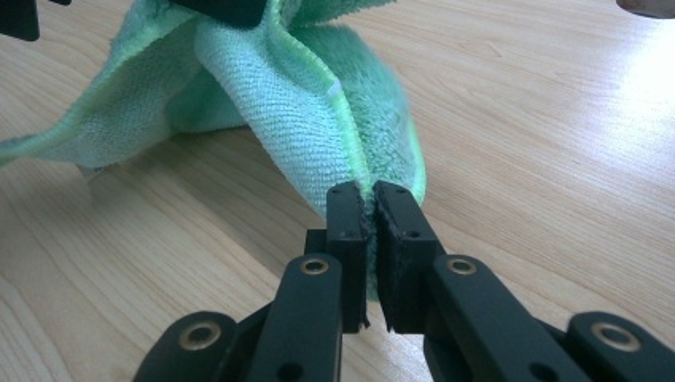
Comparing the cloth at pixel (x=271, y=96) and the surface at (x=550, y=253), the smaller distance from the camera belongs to the cloth at pixel (x=271, y=96).
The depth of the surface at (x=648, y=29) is 25.6cm.
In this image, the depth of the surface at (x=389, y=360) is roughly 12.8cm.
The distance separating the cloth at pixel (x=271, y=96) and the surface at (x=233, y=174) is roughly 10.3cm.
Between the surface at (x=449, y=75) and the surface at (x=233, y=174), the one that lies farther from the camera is the surface at (x=449, y=75).
